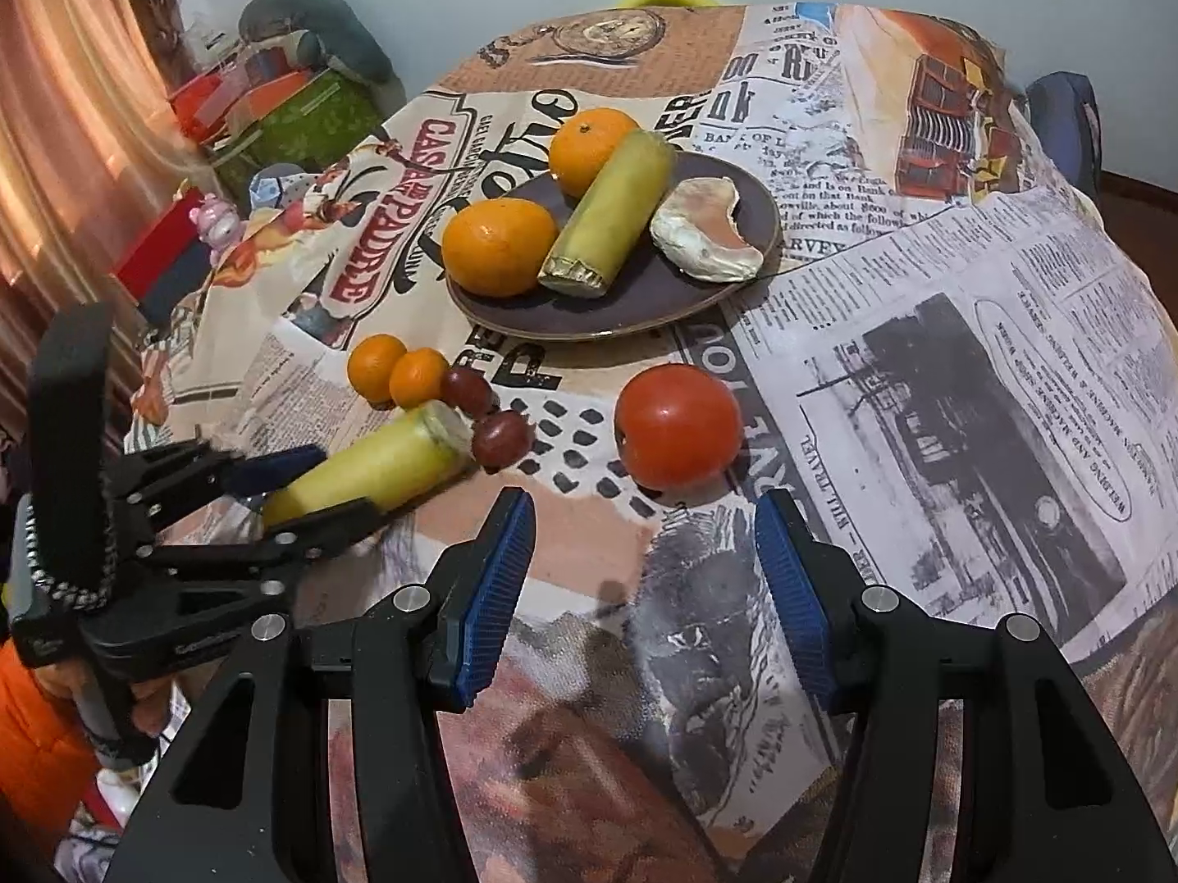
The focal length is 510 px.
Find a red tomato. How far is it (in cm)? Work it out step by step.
Position in the image: (677, 417)
Opposite edges: (617, 434), (741, 418)
Size in pixels = √((741 - 617)² + (434 - 418)²) = 125 px
Physical size ≈ 4.4 cm
Depth = focal length · physical size / size in pixels = 510 · 4.4 / 125 = 18.0 cm
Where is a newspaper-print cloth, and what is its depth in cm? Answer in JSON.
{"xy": [977, 399], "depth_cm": 19.0}
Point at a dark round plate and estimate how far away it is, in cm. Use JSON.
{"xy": [649, 292], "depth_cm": 25.9}
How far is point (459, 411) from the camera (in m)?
0.229
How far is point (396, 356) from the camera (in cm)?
24.5
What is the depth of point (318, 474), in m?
0.195
